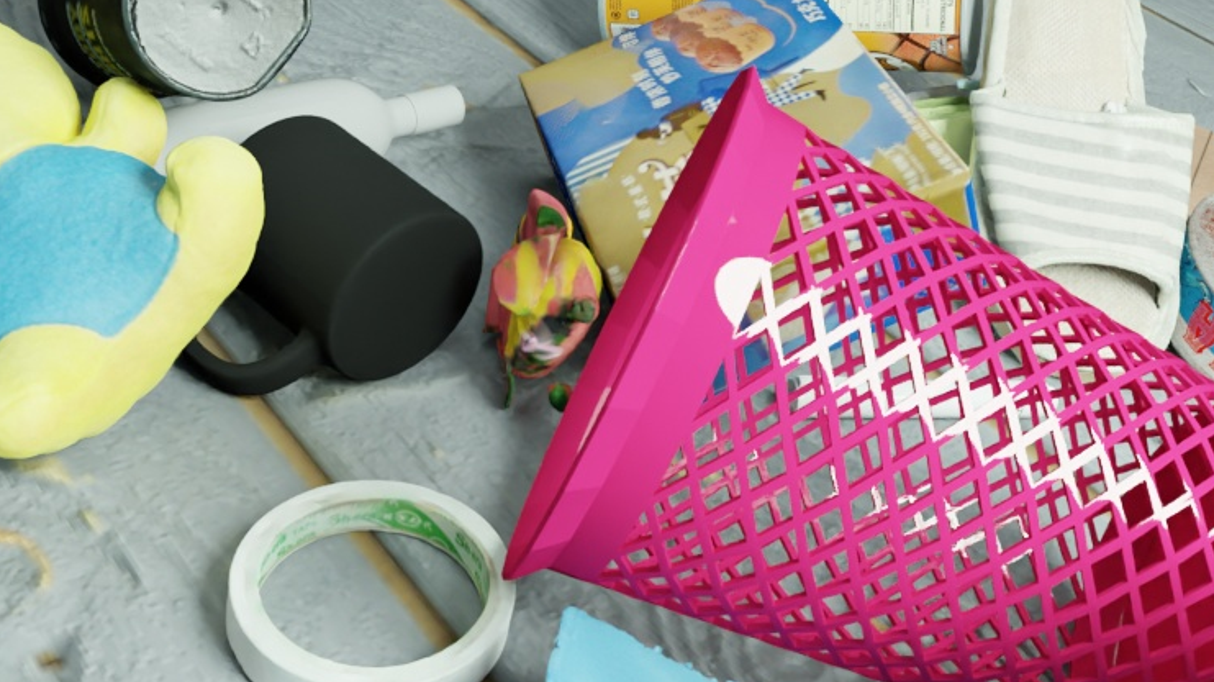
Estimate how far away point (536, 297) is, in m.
0.600
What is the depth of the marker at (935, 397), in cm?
67.0
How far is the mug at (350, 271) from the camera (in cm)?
60.9
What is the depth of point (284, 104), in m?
0.674
